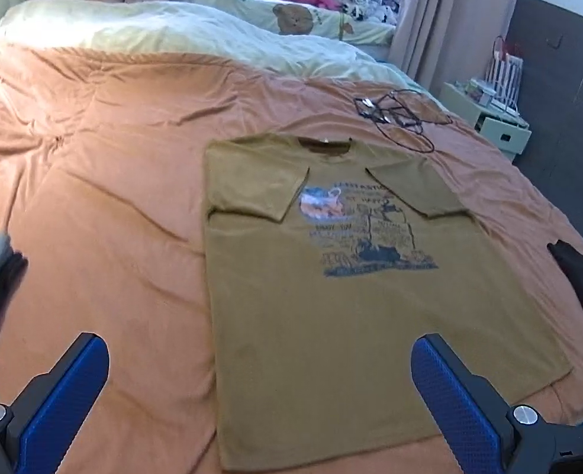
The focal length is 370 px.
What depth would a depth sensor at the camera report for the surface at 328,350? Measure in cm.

38.5

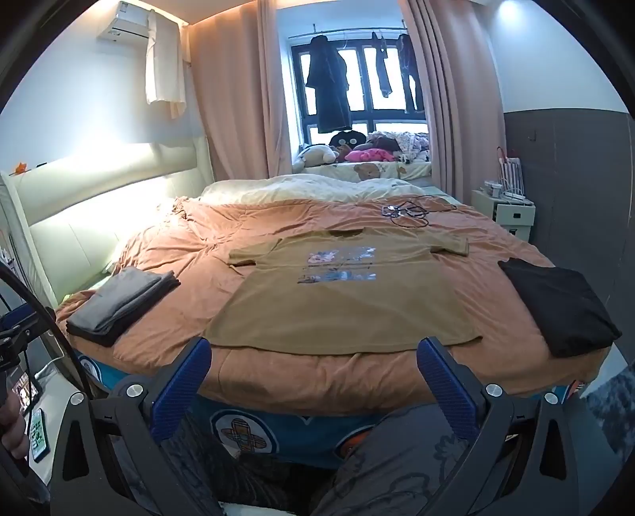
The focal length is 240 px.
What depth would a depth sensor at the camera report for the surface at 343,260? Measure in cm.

67.2

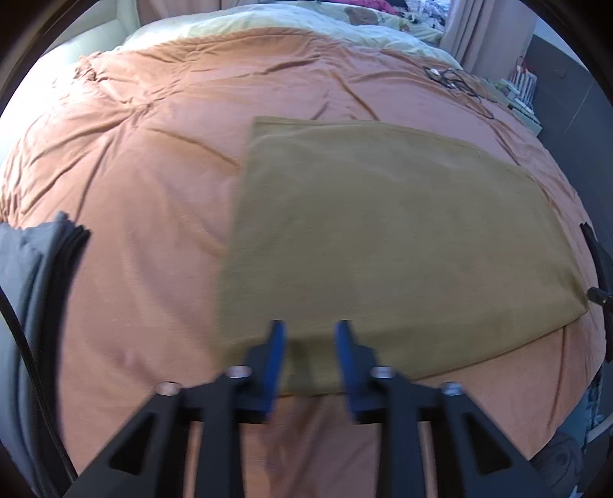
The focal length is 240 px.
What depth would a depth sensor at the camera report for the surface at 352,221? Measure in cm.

20.4

